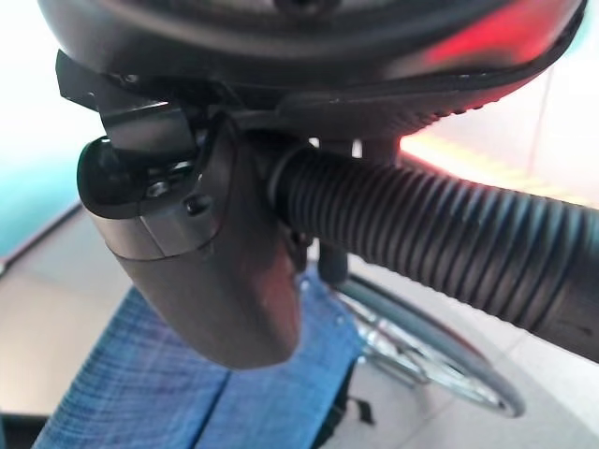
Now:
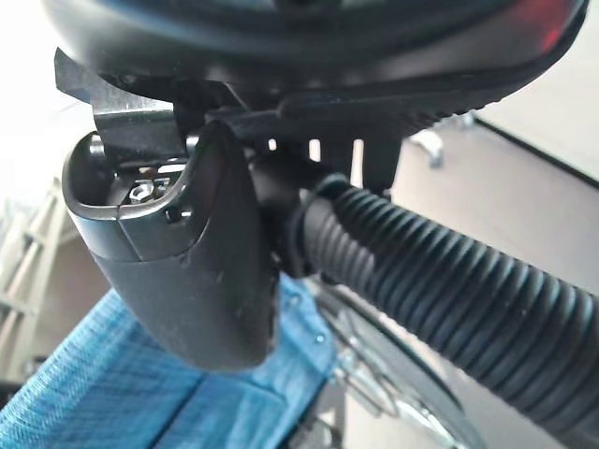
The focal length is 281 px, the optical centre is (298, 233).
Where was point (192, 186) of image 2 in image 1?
moved
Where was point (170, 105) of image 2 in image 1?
moved
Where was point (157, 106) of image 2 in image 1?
moved
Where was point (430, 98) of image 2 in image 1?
on the gripper
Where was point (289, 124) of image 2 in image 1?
on the gripper
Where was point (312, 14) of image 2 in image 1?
on the gripper
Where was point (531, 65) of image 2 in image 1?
on the gripper
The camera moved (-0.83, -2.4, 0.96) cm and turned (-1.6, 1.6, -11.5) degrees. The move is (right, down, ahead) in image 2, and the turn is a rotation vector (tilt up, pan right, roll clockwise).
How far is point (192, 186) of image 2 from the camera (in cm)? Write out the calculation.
In image 1: it moved, so can't triangulate
Estimated depth ≈ 5.5 cm
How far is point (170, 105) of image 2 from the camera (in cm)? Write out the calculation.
In image 1: it moved, so can't triangulate
Estimated depth ≈ 5.5 cm
